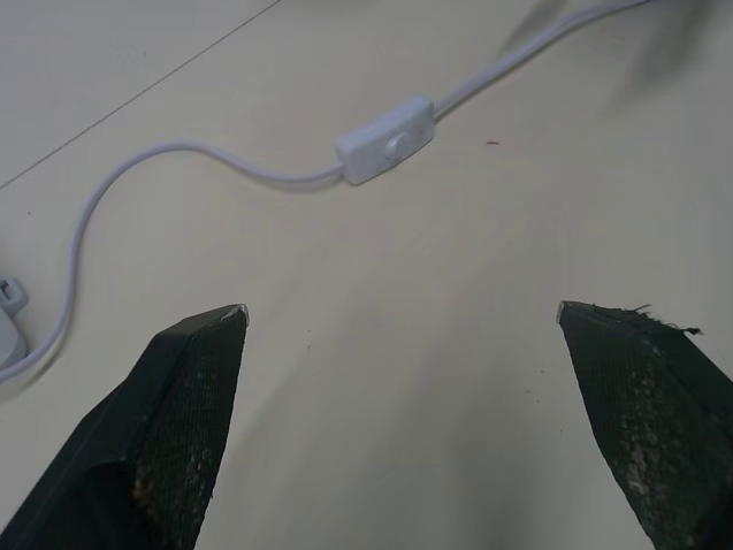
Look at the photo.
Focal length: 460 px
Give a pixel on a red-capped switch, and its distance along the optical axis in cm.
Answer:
no red-capped switch in this image
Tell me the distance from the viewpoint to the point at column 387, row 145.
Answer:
about 22.6 centimeters
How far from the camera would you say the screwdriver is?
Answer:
can't see any screwdriver
